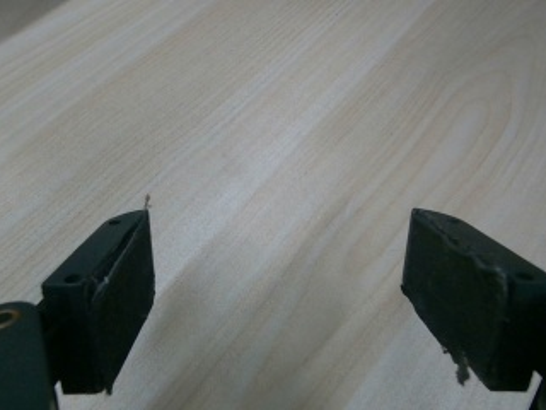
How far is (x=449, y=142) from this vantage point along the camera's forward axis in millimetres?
156

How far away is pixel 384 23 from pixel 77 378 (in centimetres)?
18.9

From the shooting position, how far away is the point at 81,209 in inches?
5.01

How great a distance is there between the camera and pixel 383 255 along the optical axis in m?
0.132

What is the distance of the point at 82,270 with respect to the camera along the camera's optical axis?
0.213 ft

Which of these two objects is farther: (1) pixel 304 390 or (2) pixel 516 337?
(1) pixel 304 390

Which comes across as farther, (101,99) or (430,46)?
(430,46)

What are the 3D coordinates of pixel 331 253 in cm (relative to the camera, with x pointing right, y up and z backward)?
(2.0, -1.7, -13.1)

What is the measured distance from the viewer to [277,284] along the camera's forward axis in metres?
0.124

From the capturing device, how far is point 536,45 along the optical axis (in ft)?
0.607

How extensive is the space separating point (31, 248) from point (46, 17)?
0.365 feet

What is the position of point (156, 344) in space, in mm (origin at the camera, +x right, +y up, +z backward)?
(-36, -43, -112)

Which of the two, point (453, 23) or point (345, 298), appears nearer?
point (345, 298)

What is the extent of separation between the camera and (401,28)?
18.1cm

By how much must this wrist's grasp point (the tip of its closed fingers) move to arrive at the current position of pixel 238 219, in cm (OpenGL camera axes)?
(-1.5, 0.2, -1.9)

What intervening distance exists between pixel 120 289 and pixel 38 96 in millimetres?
115

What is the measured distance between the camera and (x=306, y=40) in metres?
0.172

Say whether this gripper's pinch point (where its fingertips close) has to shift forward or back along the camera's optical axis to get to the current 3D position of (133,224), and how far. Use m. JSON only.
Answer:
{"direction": "back", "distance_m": 0.032}

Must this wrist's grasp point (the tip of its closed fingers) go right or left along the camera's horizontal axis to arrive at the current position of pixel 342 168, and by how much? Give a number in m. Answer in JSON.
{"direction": "right", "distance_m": 0.024}

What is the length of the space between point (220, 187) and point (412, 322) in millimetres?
80

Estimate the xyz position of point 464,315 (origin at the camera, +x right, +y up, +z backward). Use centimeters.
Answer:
(3.8, -2.2, -7.6)

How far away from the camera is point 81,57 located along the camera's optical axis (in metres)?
0.155

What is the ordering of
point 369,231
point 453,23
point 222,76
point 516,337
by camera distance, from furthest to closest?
point 453,23
point 222,76
point 369,231
point 516,337

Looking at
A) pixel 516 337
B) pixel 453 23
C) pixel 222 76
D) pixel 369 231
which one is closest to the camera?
pixel 516 337

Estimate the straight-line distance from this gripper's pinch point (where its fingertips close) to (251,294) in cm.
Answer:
2.5

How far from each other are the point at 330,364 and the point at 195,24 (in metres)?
0.153

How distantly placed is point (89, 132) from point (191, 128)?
40 mm
